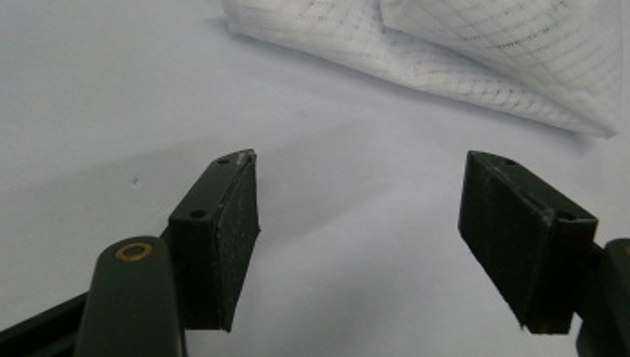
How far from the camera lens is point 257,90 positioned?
133 millimetres

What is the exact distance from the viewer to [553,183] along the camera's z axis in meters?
0.18

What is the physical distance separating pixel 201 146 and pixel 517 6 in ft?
0.42

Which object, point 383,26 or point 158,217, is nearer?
point 158,217

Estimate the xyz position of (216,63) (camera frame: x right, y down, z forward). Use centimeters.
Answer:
(-3.3, -3.8, 13.0)

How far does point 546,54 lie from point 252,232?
0.14 meters

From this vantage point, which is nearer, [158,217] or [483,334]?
[158,217]

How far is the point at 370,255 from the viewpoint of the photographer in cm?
13.0

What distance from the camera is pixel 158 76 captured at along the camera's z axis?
4.78 inches

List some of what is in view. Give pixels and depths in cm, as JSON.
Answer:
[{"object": "cloth", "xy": [481, 40], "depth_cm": 15.0}]

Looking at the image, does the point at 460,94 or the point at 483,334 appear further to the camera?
the point at 460,94

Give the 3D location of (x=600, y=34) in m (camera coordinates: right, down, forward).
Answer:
(0.124, -0.063, 0.166)

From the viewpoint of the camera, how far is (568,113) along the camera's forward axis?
17.6cm

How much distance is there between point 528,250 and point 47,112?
12.2 centimetres

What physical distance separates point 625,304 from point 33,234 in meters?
0.12

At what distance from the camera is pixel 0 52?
0.351 feet

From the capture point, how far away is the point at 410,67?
0.517 feet

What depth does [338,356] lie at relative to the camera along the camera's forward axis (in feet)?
0.38
